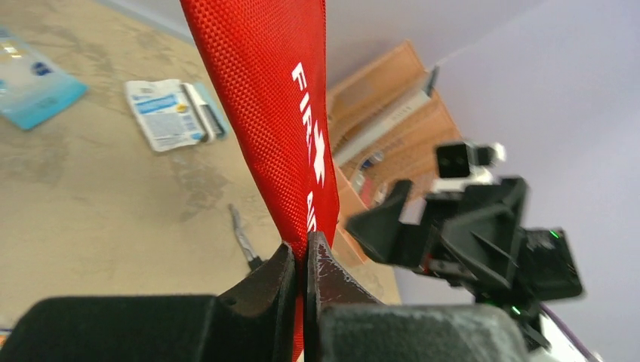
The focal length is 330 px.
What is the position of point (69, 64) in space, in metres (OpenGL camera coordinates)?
(-0.337, 0.158, -0.423)

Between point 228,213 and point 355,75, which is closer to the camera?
point 228,213

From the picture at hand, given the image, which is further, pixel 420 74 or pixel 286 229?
pixel 420 74

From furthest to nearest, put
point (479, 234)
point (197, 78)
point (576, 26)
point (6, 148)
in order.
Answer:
point (576, 26) > point (197, 78) > point (6, 148) > point (479, 234)

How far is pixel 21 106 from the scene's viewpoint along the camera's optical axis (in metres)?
0.36

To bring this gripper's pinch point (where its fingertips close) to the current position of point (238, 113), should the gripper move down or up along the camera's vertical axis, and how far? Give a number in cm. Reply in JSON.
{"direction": "up", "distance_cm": 4.5}

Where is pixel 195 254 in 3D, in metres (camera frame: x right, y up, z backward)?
(-0.187, -0.101, -0.466)

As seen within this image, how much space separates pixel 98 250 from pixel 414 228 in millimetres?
364

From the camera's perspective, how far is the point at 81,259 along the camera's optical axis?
36.3cm

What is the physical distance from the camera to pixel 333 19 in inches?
25.70

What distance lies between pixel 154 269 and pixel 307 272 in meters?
0.39

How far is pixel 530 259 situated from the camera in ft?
1.05

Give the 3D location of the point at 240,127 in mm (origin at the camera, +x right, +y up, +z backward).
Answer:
(-24, 16, -93)

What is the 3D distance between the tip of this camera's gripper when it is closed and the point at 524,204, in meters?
0.23

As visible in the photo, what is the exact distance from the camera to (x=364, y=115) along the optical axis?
2.524ft

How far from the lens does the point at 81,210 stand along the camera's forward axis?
0.38 meters

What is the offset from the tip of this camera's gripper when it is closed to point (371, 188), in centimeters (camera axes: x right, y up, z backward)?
(12.7, 1.5, -68.1)

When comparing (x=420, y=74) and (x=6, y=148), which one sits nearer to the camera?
(x=6, y=148)

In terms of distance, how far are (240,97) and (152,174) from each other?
43.3 centimetres

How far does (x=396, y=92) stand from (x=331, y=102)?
0.16 m

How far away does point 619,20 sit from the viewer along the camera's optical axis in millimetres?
656

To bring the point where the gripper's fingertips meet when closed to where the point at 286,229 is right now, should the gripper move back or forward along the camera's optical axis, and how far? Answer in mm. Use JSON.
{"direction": "back", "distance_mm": 31}

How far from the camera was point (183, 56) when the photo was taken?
57.5 cm

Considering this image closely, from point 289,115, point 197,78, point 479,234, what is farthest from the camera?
point 197,78

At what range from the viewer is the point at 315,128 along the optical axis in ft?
0.44

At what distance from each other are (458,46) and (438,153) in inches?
23.59

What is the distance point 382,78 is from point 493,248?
1.962 feet
